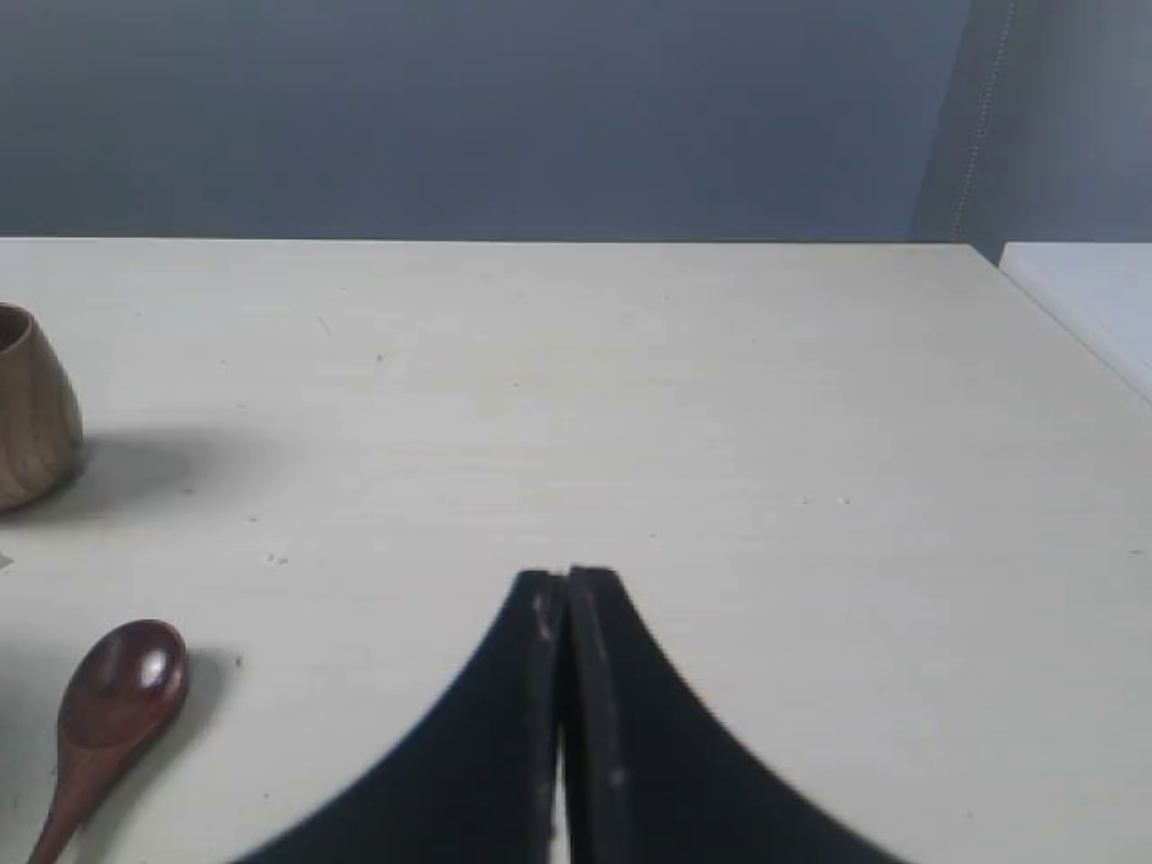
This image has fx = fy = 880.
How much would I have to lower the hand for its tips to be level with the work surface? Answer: about 7.1 in
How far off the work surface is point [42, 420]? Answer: about 1.8 in
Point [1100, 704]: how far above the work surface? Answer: about 0.0 in
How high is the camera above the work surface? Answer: about 10.7 in
